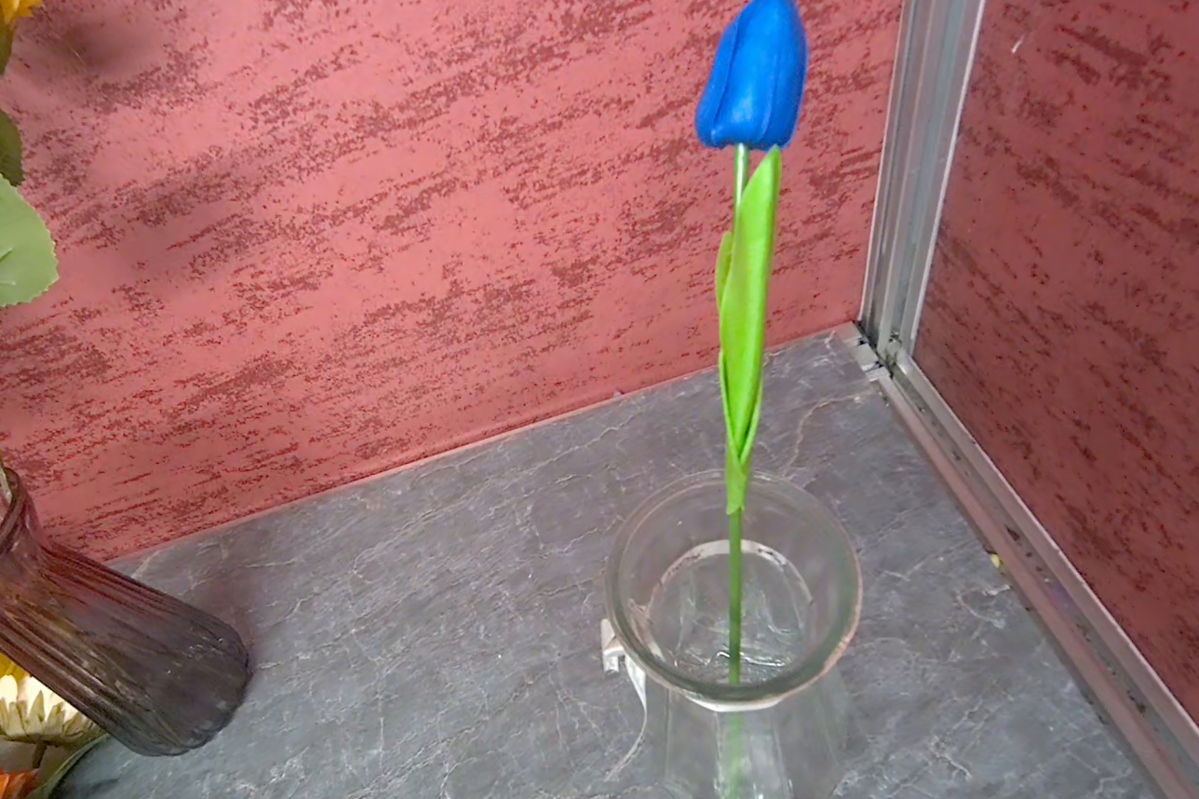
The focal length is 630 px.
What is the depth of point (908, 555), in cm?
40.5
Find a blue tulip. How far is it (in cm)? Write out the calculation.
Location: (753, 93)
Opposite edges: (716, 60), (804, 79)
Size in pixels = √((804 − 716)² + (79 − 60)²) = 90 px
Actual size ≈ 2.8 cm
Depth = focal length × actual size / size in pixels = 630 × 2.8 / 90 = 19.6 cm
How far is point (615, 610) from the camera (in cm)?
24.4
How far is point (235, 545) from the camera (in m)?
0.594
